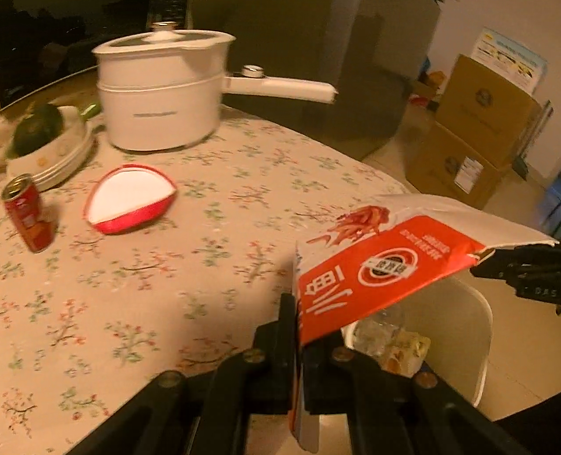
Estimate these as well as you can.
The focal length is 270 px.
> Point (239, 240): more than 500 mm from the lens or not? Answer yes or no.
No.
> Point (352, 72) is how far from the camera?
546 mm from the camera.
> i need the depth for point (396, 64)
About 726 mm from the camera.
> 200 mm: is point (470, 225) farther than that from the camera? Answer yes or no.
No.
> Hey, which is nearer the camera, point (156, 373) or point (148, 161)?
Point (156, 373) is closer to the camera.
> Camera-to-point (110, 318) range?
Looks like 208 mm.
